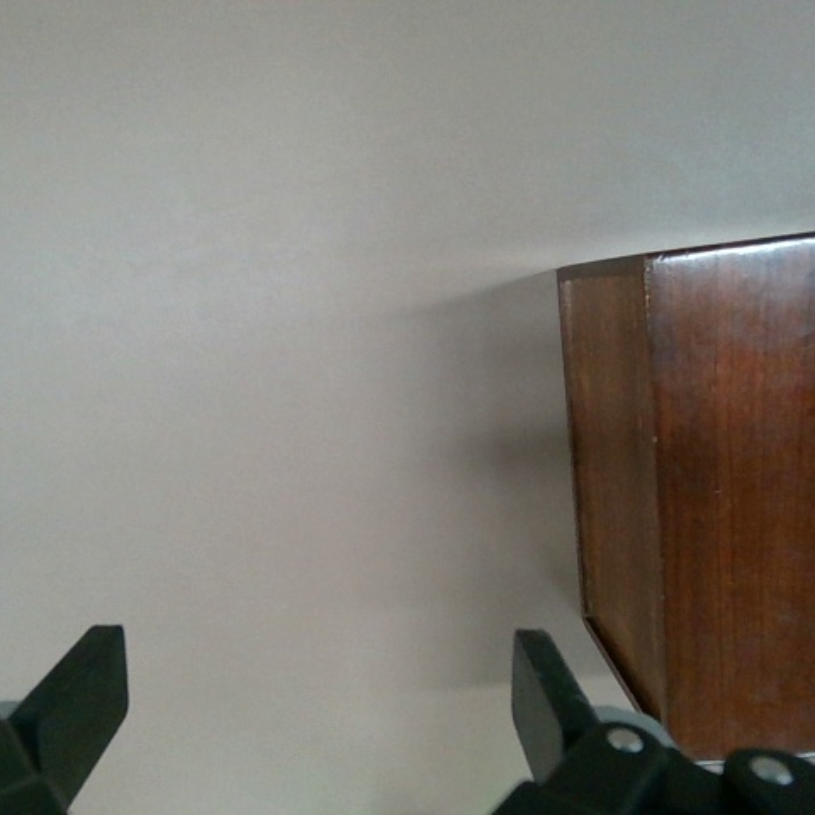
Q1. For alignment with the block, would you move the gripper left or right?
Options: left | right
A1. right

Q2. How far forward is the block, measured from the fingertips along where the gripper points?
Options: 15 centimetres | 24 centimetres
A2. 24 centimetres

